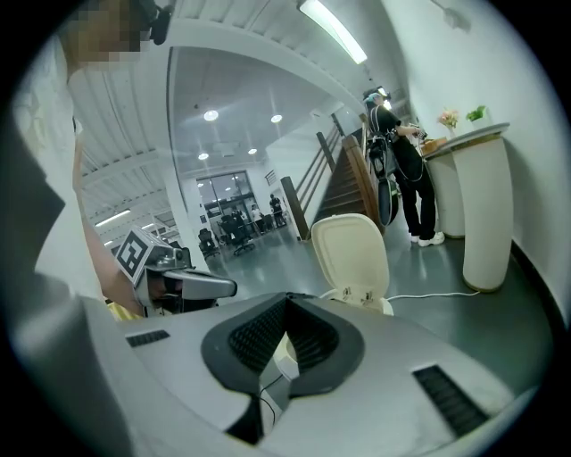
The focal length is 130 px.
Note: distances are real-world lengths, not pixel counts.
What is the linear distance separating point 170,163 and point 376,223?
3.849 meters

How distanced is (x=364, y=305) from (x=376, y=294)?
0.047m

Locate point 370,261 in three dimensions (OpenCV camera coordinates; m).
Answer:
(0.207, 0.083, 0.289)

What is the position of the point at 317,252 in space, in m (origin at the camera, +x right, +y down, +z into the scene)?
(0.097, 0.077, 0.401)

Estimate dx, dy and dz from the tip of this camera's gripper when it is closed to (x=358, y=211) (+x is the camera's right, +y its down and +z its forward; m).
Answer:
(1.224, -0.316, 1.974)

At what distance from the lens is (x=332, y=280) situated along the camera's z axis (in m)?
0.398

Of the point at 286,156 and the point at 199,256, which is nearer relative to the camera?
the point at 199,256

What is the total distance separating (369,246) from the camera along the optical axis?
0.279 m

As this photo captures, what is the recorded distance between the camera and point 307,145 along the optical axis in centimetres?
339.7

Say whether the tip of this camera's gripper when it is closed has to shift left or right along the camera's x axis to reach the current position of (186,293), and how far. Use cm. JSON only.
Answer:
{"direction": "left", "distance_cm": 12.8}

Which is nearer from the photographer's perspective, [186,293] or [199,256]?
[186,293]

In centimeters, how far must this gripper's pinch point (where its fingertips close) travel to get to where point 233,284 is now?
10.8

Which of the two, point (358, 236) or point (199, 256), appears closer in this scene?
point (358, 236)

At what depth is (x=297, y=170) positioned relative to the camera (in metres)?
3.000

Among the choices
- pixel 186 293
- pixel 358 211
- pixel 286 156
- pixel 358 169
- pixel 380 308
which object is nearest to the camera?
pixel 186 293

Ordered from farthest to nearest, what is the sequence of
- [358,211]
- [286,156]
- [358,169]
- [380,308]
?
[286,156] → [358,211] → [358,169] → [380,308]

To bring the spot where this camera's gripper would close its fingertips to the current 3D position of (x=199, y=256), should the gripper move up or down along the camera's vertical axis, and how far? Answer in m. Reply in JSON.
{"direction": "down", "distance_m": 0.545}

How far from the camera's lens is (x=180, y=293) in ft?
0.488

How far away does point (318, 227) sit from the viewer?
1.219ft

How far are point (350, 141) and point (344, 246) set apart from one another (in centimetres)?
170.9

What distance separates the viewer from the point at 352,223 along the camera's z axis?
29.3 centimetres

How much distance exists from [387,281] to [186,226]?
3.044 meters

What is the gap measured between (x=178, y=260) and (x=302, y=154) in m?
3.626

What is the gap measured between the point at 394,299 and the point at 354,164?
152.5 cm

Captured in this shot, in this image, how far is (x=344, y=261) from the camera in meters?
0.355

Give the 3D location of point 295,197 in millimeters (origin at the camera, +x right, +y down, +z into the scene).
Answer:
(217, -597, 2713)

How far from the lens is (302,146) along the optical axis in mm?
3262
